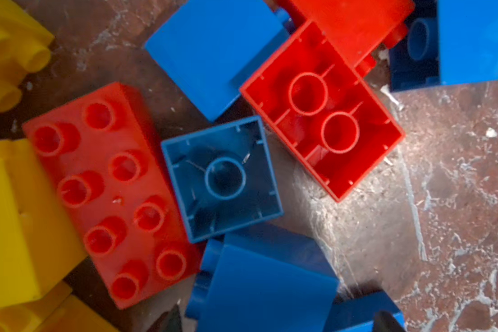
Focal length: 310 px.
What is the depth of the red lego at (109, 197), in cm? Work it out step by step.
Real size ≈ 3.2 cm
Edge pixels: (71, 217), (165, 170)
Size in the image = √((165 - 71)² + (217 - 170)²) = 105 px
Distance from the camera = focal length × real size / size in the image = 310 × 3.2 / 105 = 9.4 cm
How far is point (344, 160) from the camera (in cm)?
10.7
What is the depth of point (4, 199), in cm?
8.2
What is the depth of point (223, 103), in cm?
10.2
